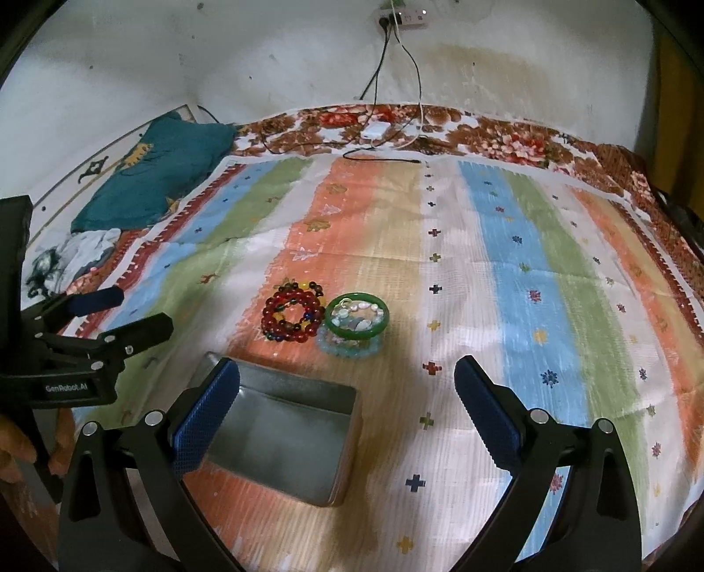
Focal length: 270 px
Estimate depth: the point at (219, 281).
Approx. 37 centimetres.
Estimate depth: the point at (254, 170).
Approx. 67 centimetres.
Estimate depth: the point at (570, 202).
Approx. 48 centimetres.
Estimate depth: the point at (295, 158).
Approx. 69 centimetres.
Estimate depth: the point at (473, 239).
Approx. 38 centimetres.
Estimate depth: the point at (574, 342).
Approx. 25 centimetres.
